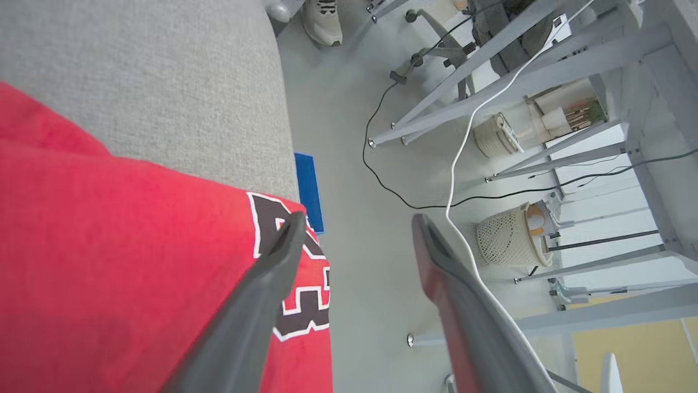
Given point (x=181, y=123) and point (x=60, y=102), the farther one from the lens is point (x=181, y=123).
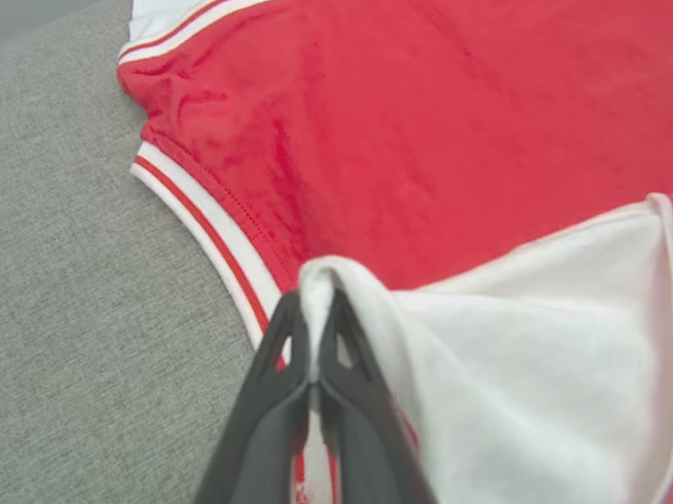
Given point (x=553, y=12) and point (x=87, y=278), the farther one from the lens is point (x=553, y=12).
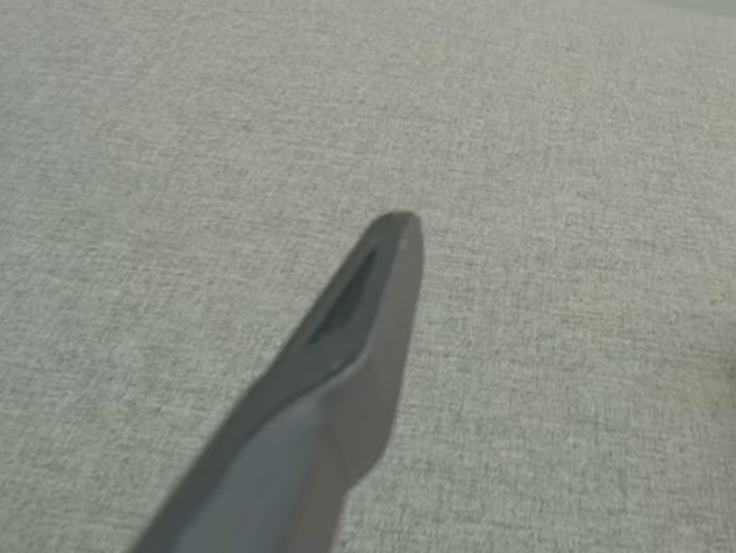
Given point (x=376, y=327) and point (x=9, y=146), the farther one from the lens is point (x=9, y=146).
